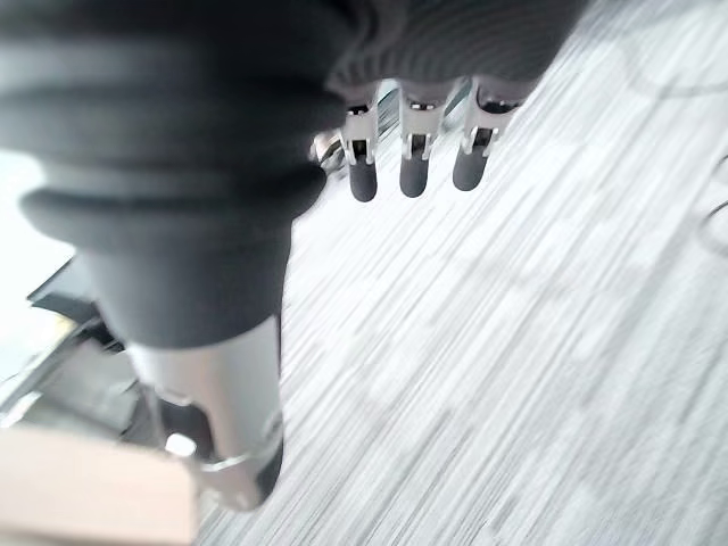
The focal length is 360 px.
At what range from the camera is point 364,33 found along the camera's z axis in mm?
65

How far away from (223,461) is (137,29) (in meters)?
0.083

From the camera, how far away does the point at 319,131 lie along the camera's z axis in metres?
0.065

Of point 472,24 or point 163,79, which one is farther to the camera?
point 472,24

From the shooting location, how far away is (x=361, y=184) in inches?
7.14

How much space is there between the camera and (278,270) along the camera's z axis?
0.073m

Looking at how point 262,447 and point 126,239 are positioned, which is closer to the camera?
point 126,239

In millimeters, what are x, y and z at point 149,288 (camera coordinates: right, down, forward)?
(-35, 0, 63)

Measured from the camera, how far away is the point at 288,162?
0.061 meters

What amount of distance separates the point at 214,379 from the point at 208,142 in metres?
0.045

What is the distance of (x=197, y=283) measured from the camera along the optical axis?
0.208 ft

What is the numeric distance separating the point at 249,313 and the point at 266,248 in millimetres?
14

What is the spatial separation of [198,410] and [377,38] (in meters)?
0.083

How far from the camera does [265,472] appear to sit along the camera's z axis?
9.3cm

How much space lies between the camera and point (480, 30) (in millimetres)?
71

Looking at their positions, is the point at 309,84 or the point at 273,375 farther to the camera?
the point at 273,375

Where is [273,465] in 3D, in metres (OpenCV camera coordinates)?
(-0.019, 0.046, 0.095)

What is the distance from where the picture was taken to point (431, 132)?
0.162 metres

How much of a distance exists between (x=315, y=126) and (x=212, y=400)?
5.9 centimetres

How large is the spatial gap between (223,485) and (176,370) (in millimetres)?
38

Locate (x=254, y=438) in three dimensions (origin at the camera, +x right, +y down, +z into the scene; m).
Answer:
(-0.022, 0.036, 0.086)
